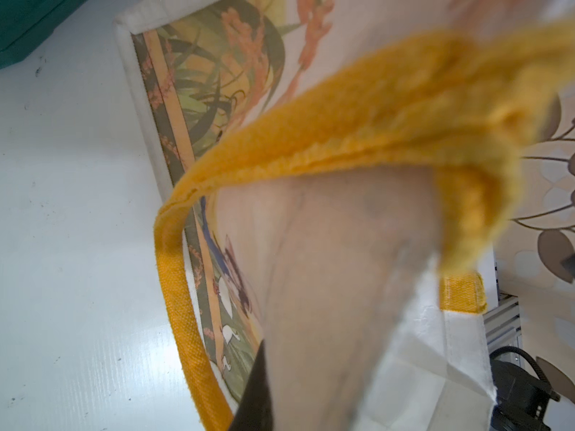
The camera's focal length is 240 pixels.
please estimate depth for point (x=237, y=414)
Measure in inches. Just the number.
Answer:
2.5
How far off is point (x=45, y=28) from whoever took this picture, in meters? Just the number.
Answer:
0.227
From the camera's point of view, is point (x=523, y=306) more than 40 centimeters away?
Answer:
yes
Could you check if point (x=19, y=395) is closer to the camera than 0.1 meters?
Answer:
no
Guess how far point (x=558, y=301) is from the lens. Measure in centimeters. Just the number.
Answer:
56.0
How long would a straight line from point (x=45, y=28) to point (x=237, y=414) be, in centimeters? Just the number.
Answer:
35.1
